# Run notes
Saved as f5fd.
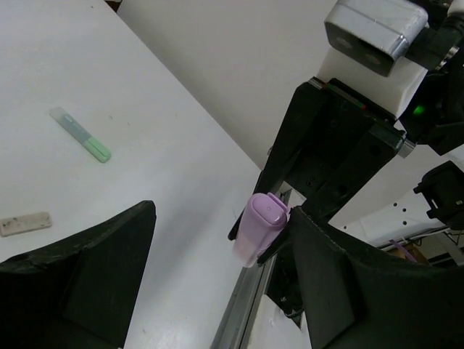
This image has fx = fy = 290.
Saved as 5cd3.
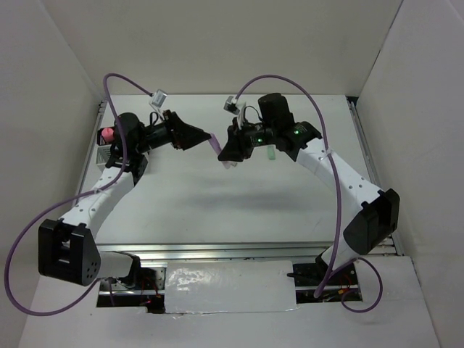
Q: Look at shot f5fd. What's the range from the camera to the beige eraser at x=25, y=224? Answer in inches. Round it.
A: ~14 inches
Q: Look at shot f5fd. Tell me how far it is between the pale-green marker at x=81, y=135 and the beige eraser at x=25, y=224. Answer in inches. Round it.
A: ~7 inches
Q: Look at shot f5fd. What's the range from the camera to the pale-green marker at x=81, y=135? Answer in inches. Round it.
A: ~19 inches
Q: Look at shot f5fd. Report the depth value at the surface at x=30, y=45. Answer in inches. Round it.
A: ~20 inches
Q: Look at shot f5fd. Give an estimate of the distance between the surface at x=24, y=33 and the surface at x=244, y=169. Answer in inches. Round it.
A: ~22 inches
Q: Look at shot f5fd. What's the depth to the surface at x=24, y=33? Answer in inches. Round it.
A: ~20 inches
